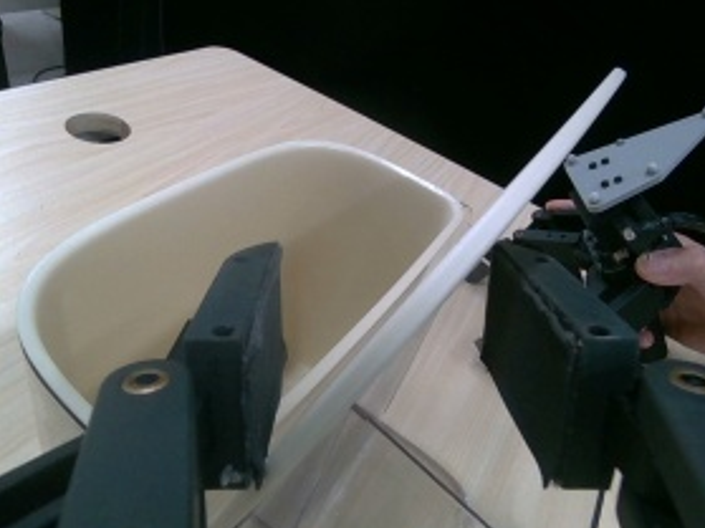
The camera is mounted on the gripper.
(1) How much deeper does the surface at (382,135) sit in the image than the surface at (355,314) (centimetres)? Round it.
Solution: 32
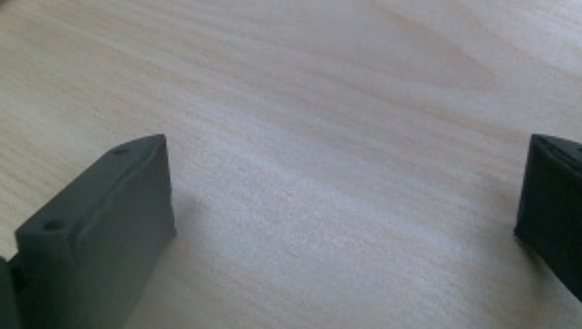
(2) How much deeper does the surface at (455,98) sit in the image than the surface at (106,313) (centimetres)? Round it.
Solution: 6
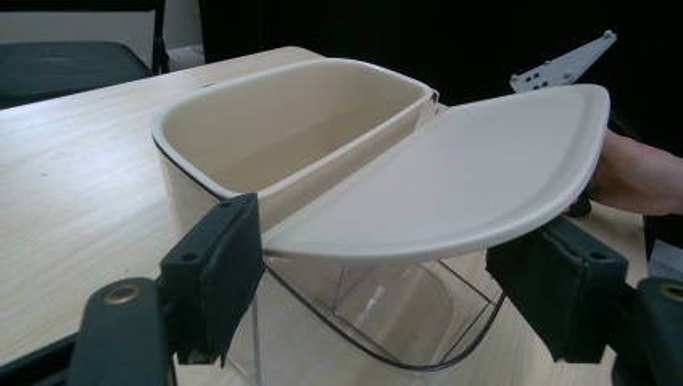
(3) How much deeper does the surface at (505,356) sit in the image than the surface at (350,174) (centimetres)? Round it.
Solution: 8
